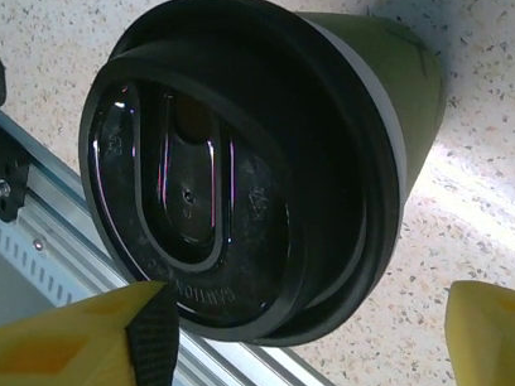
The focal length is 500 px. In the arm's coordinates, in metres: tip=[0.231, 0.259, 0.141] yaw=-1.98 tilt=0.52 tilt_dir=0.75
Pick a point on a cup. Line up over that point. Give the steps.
Cup: at (250, 179)
Where the gripper would land: (328, 280)
Offset right in the image ~ -0.016 m
Offset up in the image ~ 0.019 m
Image right, in the arm's axes = (cos(yaw), sin(yaw)) = (cos(-1.98), sin(-1.98)) = (-0.398, -0.917)
Image up, in the arm's axes = (-sin(yaw), cos(yaw)) = (0.917, -0.398)
Move = offset right * image right + offset up * image up = -0.016 * (-0.398, -0.917) + 0.019 * (0.917, -0.398) = (0.024, 0.007) m
New position = tip + move = (0.231, 0.259) + (0.024, 0.007) = (0.255, 0.266) m
Length of the move = sqrt(0.024**2 + 0.007**2) = 0.025 m
Lined up already (within 0.02 m)? 0.025 >= 0.02, so no
